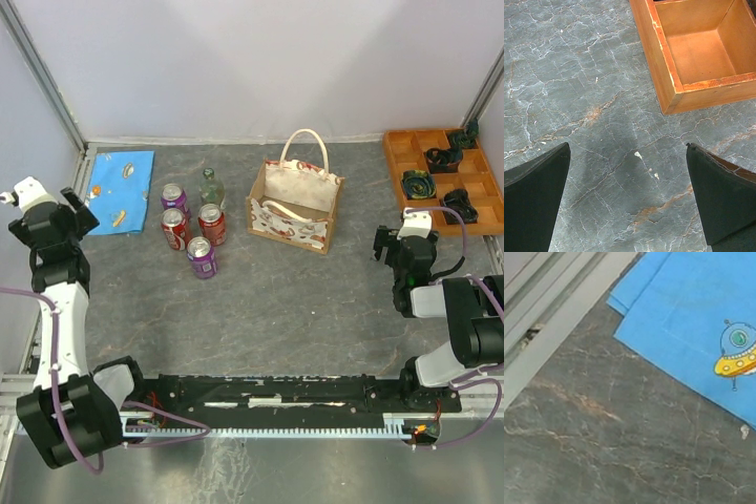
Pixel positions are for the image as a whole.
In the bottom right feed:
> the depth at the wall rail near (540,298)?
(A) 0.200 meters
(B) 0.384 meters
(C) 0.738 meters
(B)
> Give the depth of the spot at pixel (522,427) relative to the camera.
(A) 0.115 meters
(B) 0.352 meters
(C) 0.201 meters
(B)
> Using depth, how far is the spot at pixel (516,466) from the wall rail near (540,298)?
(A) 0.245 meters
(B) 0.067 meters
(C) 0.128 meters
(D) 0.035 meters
(C)
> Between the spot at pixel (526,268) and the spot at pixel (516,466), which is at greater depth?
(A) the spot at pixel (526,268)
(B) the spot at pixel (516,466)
(A)
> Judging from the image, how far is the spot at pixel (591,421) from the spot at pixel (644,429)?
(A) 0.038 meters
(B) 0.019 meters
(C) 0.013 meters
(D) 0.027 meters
(A)
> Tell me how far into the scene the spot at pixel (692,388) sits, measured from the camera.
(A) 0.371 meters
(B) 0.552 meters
(A)
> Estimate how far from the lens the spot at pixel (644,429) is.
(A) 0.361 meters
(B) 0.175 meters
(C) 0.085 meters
(A)
